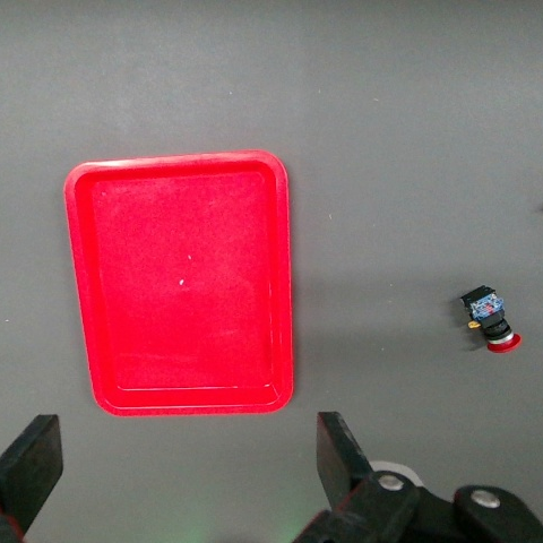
The planar move that aligns the end effector with the red tray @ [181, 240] is one inch to the left and three inches up.
Along the tool axis, the red tray sits beyond the tool tip by sixteen inches.
